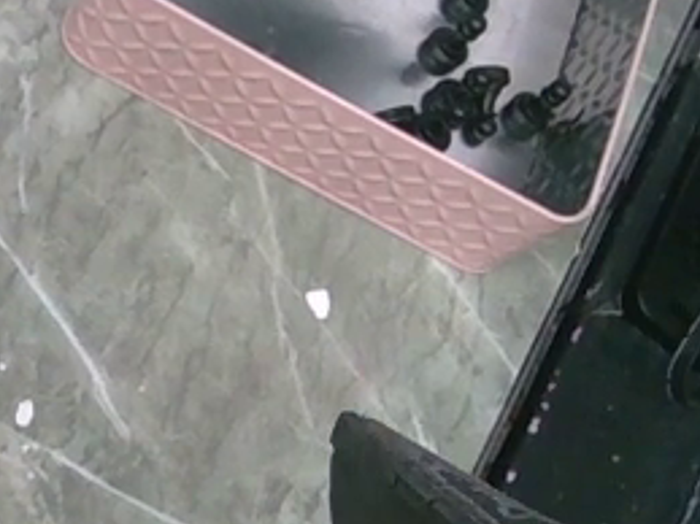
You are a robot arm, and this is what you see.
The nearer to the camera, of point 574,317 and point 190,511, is point 190,511.
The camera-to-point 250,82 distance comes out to 36.1 centimeters.
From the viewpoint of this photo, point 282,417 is 37.6 centimeters away.
